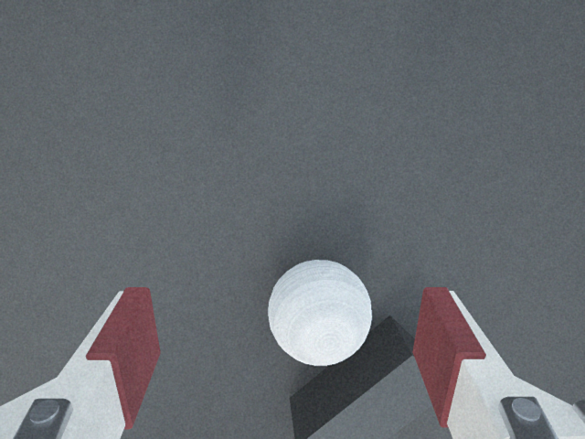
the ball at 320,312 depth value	158mm
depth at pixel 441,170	186mm
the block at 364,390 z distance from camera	189mm
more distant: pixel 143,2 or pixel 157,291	pixel 157,291
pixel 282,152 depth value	175mm
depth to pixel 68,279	186mm
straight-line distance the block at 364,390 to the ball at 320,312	57mm
